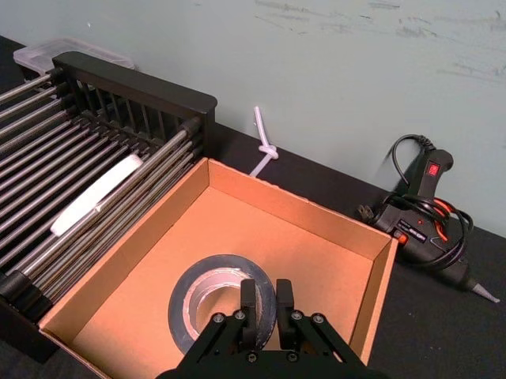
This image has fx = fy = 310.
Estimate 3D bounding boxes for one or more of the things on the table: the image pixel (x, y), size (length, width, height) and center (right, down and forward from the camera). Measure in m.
- black glue gun: [419, 219]; [0.147, 0.085, 0.067]; [0.155, 0.029, 0.285] m

